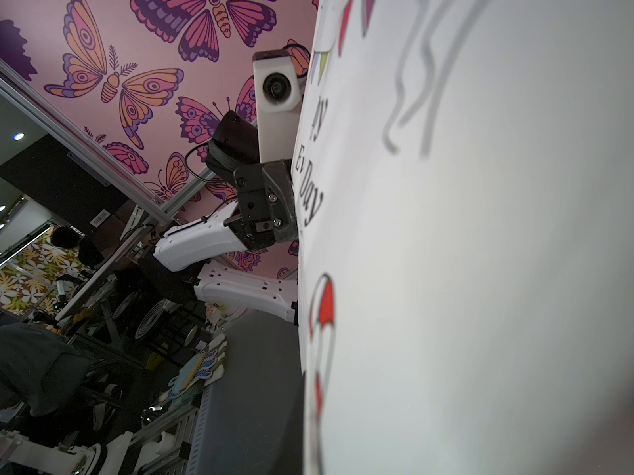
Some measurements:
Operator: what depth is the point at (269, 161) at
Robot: 24.6 cm.
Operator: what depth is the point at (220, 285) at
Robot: 48.9 cm.
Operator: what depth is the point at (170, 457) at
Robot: 66.0 cm.
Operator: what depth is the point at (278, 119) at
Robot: 22.2 cm.
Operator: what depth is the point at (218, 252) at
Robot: 40.1 cm.
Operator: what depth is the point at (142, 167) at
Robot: 67.0 cm.
